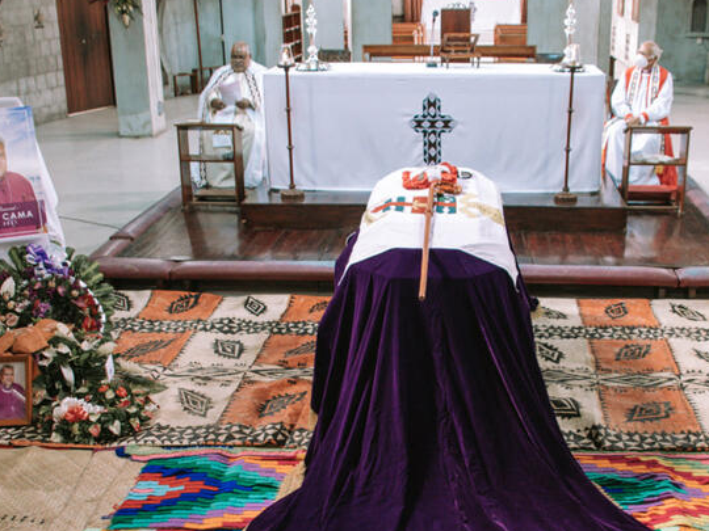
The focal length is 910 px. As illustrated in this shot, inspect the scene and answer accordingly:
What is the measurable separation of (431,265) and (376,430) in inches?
26.5

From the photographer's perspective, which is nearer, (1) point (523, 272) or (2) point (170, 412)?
(2) point (170, 412)

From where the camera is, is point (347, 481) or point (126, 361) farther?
point (126, 361)

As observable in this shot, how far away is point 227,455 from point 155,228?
11.3 feet

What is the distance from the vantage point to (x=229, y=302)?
6.07 meters

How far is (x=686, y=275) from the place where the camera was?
233 inches

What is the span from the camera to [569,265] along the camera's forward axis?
6.12m

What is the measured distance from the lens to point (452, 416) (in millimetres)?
3481

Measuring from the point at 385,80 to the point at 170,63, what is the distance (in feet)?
31.6

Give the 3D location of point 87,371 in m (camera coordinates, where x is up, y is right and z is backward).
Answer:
(-0.54, -1.35, -4.71)

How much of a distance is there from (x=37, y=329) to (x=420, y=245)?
215 centimetres

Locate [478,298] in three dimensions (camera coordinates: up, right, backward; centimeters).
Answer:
(-13, 48, -353)

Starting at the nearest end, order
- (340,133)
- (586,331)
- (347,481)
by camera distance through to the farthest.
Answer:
(347,481), (586,331), (340,133)

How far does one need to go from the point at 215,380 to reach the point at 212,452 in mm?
819

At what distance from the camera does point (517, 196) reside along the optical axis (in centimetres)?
730

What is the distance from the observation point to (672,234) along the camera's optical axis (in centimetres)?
683

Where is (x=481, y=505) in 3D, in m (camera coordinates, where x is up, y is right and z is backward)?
(-0.89, 0.47, -3.38)

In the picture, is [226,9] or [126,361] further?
[226,9]

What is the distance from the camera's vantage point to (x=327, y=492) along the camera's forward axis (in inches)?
136

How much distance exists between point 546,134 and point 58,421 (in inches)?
178

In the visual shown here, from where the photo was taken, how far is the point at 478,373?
3.53 m

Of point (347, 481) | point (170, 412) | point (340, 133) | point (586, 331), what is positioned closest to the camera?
point (347, 481)

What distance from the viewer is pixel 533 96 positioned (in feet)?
23.7
